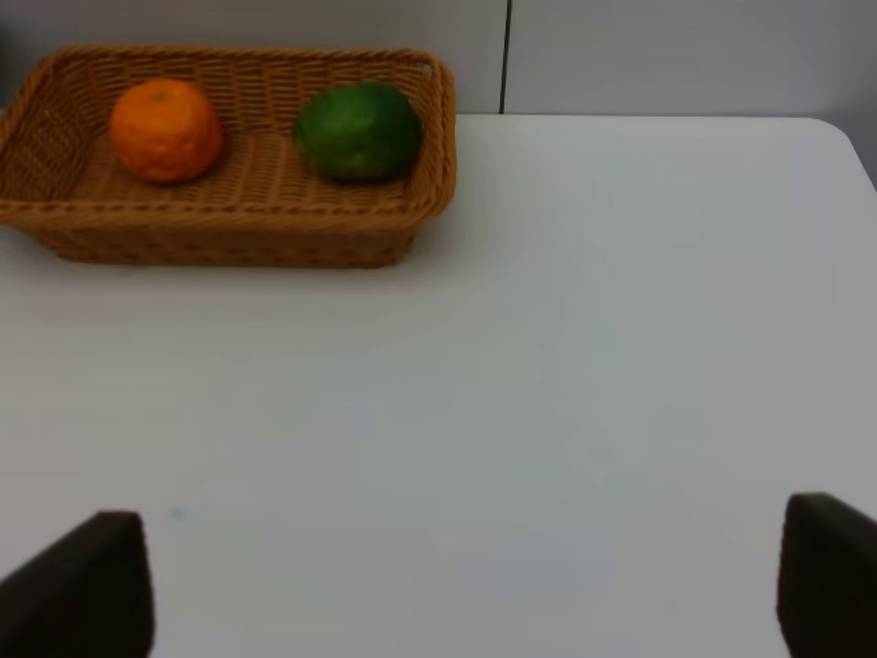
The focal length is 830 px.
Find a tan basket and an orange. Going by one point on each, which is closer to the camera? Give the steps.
Tan basket: pixel (261, 211), depth ≈ 48.7 cm
Orange: pixel (166, 133), depth ≈ 55.6 cm
Depths: 48.7 < 55.6
Answer: tan basket
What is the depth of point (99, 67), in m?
0.622
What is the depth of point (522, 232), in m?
0.572
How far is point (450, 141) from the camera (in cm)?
52.4
